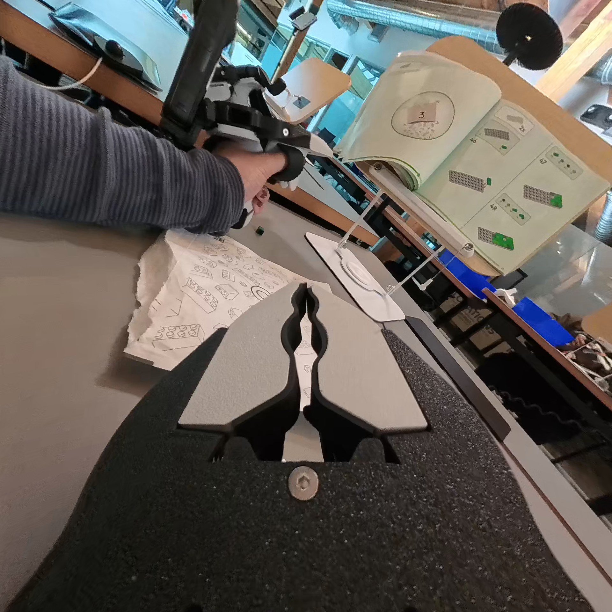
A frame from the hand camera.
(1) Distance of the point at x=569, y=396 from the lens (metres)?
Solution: Around 1.208 m.
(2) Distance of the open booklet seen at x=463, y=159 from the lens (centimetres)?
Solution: Around 39.0 cm.
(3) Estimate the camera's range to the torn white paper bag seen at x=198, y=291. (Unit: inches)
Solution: Around 7.4 in.
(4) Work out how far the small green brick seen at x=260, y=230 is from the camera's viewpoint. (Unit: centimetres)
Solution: Around 36.6 cm.
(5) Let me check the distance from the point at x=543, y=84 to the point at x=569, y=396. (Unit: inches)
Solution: Around 100.0 in.
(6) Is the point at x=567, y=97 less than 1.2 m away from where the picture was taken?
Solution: No.
